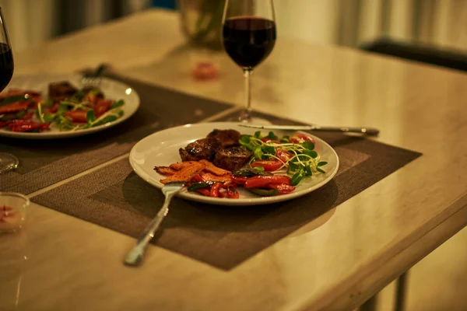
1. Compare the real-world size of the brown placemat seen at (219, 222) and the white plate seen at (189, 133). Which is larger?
the brown placemat
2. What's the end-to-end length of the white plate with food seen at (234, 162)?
roughly 0.27 m
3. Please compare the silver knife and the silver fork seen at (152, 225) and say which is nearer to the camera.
the silver fork
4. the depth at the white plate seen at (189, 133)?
roughly 1.50 m
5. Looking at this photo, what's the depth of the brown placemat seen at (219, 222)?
roughly 1.29 m
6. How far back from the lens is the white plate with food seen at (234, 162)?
roughly 1.37 m
